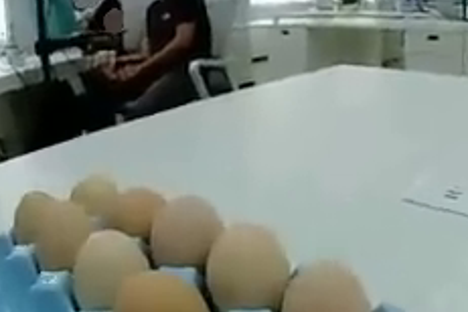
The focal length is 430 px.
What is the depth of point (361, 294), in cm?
16.7
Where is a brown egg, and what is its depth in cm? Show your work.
Location: (250, 266)
Endpoints: (207, 267), (288, 267)
Apparent span = 288 - 207 = 81 px
Physical span ≈ 3.8 cm
Distance = focal length · physical span / apparent span = 430 · 3.8 / 81 = 20.2 cm
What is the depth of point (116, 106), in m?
2.025
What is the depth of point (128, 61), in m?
1.996
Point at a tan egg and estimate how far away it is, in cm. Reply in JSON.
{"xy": [159, 306], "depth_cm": 14.8}
